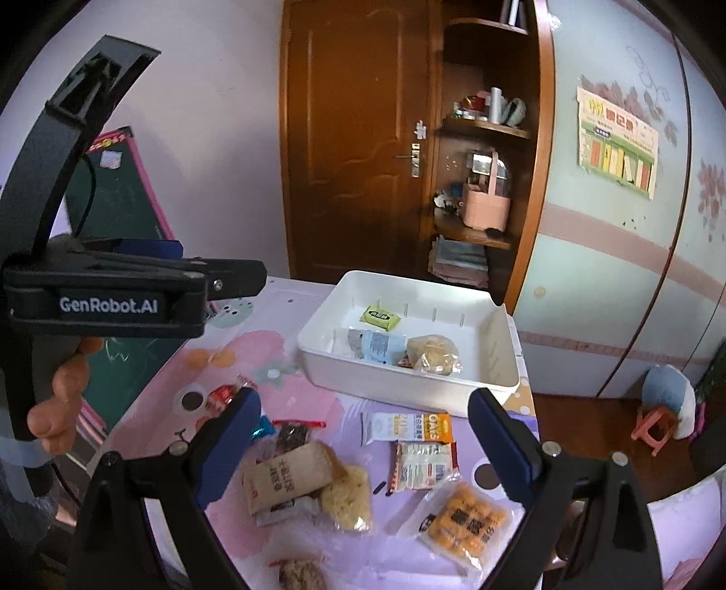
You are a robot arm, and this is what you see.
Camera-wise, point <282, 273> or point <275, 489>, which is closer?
point <275, 489>
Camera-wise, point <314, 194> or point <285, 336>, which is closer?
point <285, 336>
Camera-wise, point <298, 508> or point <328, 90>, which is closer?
point <298, 508>
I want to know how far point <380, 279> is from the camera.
558 millimeters
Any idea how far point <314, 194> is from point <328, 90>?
660 millimeters
